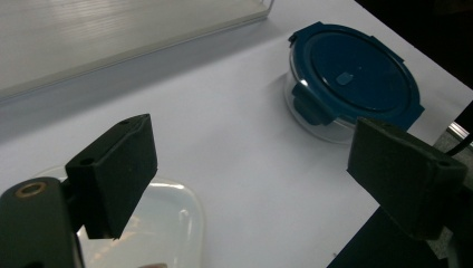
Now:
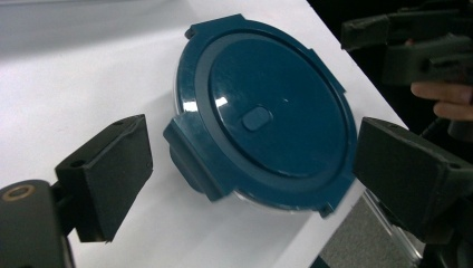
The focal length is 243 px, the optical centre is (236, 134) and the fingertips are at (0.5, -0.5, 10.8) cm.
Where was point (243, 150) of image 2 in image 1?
[340, 96]
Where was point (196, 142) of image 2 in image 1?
[313, 92]
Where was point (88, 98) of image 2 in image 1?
[231, 87]
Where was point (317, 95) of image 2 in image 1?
[381, 62]
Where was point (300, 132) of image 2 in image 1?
[374, 85]
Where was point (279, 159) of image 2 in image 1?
[364, 100]
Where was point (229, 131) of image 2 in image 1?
[330, 86]
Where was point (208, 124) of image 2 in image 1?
[317, 83]
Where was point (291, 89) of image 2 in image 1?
[362, 61]
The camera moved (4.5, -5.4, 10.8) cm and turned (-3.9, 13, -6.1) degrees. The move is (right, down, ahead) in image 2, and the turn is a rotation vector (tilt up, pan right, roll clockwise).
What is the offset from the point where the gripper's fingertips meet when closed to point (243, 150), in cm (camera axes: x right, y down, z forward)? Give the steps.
Match in image 1: (340, 96)
Lens distortion: small
With the camera's turn undone = (340, 96) rotated by (3.9, -13, 6.1) degrees = (284, 90)
Parallax in y = 90 − 150 = -60 px
Pixels from centre = 90 − 134 = -44 px
Depth = (focal length × move down − pixels from centre × move ahead) / parallax = (243 × (-5.4) − (-44) × 10.8) / (-60) = (-1312.2 − (-475.2)) / (-60) = -837 / (-60) = 13.9 cm
Right of the camera = (x − centre x) × depth / focal length = (243 − 236) × 13.9 / 243 = 0.4 cm
Down from the camera = (y − centre y) × depth / focal length = (150 − 134) × 13.9 / 243 = 0.9 cm
From the fingertips = (right, down, depth) − fingertips = (0.4, 0.9, 13.9) − (0.5, -0.5, 10.8) = (-0.1, 1.4, 3.1) cm
Would closing now pinch that exact spot? no
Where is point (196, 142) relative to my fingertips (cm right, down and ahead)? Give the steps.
Match in image 1: (313, 92)
Lens distortion: small
With the camera's turn undone = (313, 92) rotated by (3.9, -13, 6.1) degrees = (261, 82)
Parallax in x = 261 − 196 = 65 px
Pixels from centre = 261 − 236 = 25 px
Depth = (focal length × move right − pixels from centre × move ahead) / parallax = (243 × 4.5 − 25 × 10.8) / 65 = (1093.5 − 270) / 65 = 823.5 / 65 = 12.7 cm
Right of the camera = (x − centre x) × depth / focal length = (196 − 236) × 12.7 / 243 = -2.1 cm
Down from the camera = (y − centre y) × depth / focal length = (142 − 134) × 12.7 / 243 = 0.4 cm
From the fingertips = (right, down, depth) − fingertips = (-2.1, 0.4, 12.7) − (0.5, -0.5, 10.8) = (-2.6, 0.9, 1.9) cm
Would closing now pinch that exact spot? maybe
